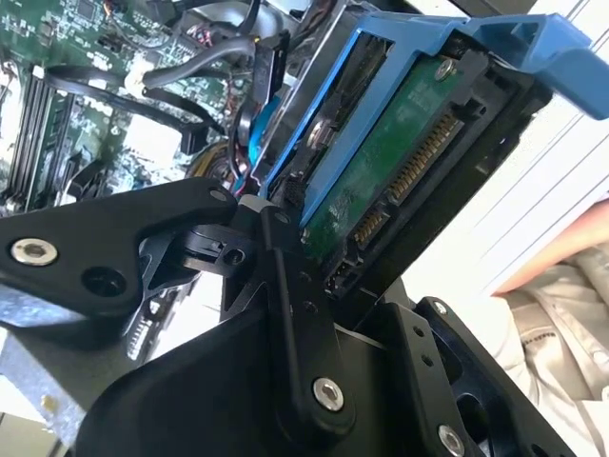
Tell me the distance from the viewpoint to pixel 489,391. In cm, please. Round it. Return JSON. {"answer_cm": 9}
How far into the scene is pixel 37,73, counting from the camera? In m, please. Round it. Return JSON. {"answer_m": 0.31}
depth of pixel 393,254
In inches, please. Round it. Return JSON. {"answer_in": 4}
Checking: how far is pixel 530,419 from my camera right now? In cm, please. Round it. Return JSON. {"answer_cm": 9}
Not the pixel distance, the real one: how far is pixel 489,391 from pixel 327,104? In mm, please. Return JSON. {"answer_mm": 120}
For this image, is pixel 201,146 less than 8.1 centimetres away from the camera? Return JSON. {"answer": false}
